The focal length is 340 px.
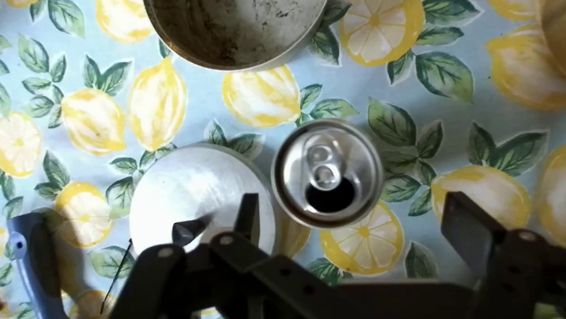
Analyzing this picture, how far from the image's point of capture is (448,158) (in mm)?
293

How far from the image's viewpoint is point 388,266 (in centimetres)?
30.6

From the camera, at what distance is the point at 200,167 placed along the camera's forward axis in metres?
0.319

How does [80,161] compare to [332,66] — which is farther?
[80,161]

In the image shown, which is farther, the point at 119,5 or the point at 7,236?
the point at 7,236

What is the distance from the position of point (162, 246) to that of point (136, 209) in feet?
0.828

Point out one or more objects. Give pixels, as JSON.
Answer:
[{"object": "can", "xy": [328, 172]}]

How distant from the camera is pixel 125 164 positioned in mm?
362

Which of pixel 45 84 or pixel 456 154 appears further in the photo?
pixel 45 84

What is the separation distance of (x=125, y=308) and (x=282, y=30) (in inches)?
11.14

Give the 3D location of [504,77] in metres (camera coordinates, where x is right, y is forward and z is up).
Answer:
(0.183, 0.281, 0.068)

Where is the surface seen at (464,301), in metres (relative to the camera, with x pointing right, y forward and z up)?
(0.047, 0.087, -0.037)

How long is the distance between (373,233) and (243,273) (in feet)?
0.770

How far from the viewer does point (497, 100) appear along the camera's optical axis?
283 mm

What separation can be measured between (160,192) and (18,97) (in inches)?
8.46

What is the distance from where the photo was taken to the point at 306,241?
32.2 centimetres

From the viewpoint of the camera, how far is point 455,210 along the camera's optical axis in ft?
0.478

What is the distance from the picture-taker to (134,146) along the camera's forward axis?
0.359m
